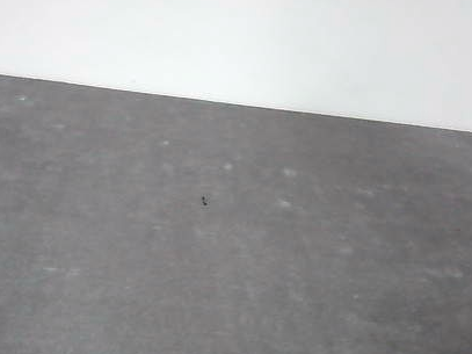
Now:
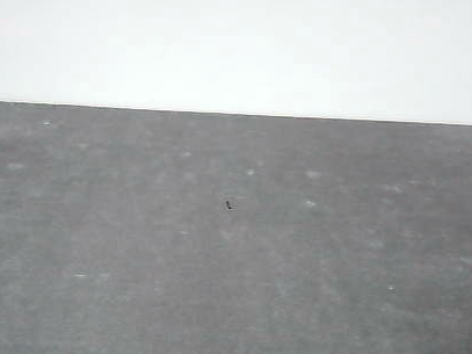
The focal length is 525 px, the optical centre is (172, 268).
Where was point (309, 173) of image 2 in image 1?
[285, 171]
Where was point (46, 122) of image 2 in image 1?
[23, 98]
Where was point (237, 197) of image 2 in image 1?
[213, 193]
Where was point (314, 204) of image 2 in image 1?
[289, 205]
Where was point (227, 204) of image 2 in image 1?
[203, 200]
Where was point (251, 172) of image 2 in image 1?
[228, 166]
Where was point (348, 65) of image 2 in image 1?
[332, 61]
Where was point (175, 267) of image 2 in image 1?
[147, 264]
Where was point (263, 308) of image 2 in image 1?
[231, 312]
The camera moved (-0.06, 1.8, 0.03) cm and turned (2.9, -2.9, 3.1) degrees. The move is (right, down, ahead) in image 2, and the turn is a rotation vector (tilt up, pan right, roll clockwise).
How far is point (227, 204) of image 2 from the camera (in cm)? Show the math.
In image 1: (203, 200)
Lens distortion: small
With the camera's turn undone = (203, 200) rotated by (-2.9, 2.9, -3.1) degrees = (227, 224)
Shift in y = 224 - 204 = 20 px
Pixels from centre = 224 - 268 = -44 px
Depth = (focal length * move down - pixels from centre * move ahead) / shift = (525 * 1.8 - (-44) * 0.03) / 20 = (945 - (-1.32)) / 20 = 946.32 / 20 = 47.3 cm
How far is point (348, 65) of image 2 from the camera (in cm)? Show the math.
In image 1: (332, 61)
Lens distortion: small
With the camera's turn undone = (332, 61) rotated by (-2.9, 2.9, -3.1) degrees = (347, 79)
Shift in y = 79 - 65 = 14 px
Pixels from centre = 79 - 268 = -189 px
Depth = (focal length * move down - pixels from centre * move ahead) / shift = (525 * 1.8 - (-189) * 0.03) / 14 = (945 - (-5.67)) / 14 = 950.67 / 14 = 67.9 cm
